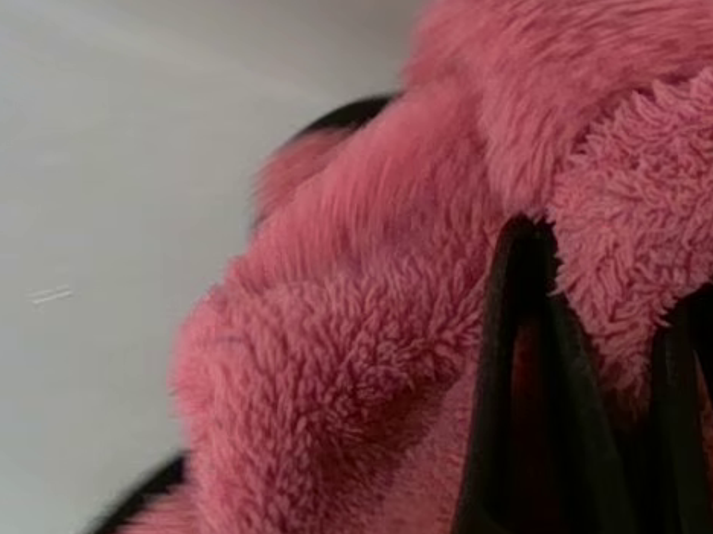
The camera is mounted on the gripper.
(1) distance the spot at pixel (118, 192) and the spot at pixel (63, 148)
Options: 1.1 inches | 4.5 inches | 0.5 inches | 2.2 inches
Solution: 0.5 inches
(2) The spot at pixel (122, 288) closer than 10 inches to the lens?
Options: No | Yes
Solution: Yes
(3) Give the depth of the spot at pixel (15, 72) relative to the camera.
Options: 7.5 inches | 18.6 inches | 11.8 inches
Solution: 7.5 inches
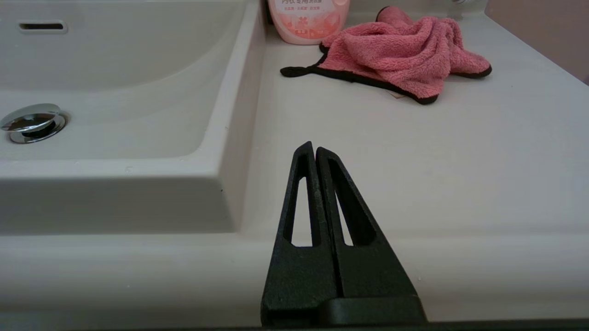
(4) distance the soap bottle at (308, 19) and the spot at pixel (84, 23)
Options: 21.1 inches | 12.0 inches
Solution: 12.0 inches
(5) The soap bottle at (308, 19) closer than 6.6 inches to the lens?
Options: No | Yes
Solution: No
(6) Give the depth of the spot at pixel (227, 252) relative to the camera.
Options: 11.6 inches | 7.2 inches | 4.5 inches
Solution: 7.2 inches
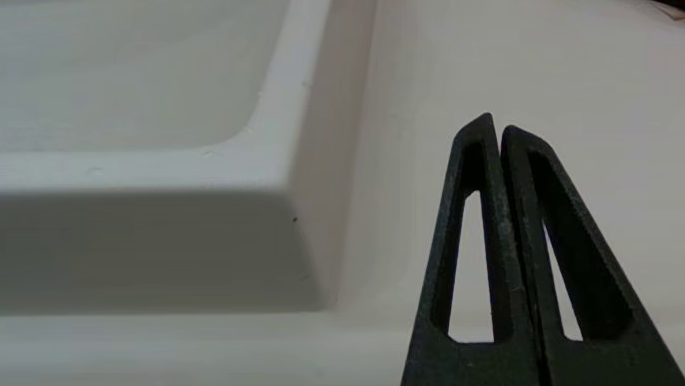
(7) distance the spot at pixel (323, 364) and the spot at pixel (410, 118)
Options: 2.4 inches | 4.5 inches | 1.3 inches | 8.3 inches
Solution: 4.5 inches
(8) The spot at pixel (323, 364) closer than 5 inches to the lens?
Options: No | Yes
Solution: No
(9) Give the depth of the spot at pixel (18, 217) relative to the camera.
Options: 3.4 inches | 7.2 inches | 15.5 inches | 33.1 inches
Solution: 7.2 inches
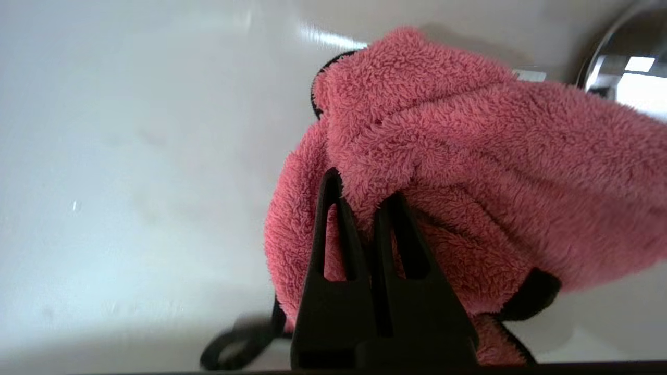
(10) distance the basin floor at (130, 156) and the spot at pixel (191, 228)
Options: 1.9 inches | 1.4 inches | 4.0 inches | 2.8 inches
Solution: 1.9 inches
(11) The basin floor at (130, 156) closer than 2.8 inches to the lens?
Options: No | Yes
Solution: No
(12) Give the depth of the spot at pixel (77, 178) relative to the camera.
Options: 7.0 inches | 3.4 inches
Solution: 7.0 inches
